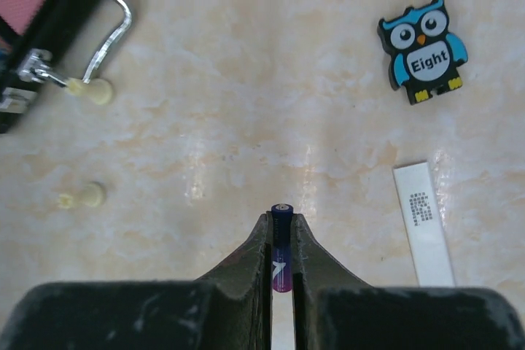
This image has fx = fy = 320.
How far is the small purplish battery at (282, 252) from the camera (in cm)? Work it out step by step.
Physical size ≈ 3.8 cm
Endpoints: (282, 203), (282, 292)
Apparent size = 292 - 203 = 89 px
Depth = focal length × physical size / apparent size = 320 × 3.8 / 89 = 13.7 cm
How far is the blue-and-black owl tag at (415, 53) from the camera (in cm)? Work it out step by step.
Physical size ≈ 5.1 cm
Endpoints: (391, 63), (458, 38)
Apparent size = √((458 - 391)² + (63 - 38)²) = 72 px
Depth = focal length × physical size / apparent size = 320 × 5.1 / 72 = 22.7 cm
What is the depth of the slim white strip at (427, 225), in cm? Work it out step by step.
Physical size ≈ 3.0 cm
Endpoints: (406, 230), (441, 222)
Apparent size = √((441 - 406)² + (230 - 222)²) = 36 px
Depth = focal length × physical size / apparent size = 320 × 3.0 / 36 = 26.7 cm
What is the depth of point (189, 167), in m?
0.298
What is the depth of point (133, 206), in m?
0.313
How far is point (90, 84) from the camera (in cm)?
28.9
